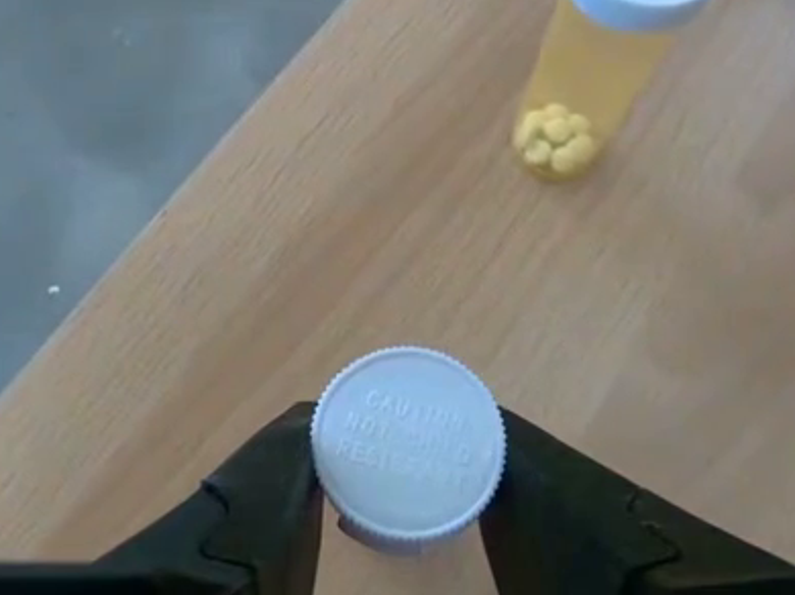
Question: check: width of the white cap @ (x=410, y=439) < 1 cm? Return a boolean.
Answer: False

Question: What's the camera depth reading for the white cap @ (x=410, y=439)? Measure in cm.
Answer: 8.8 cm

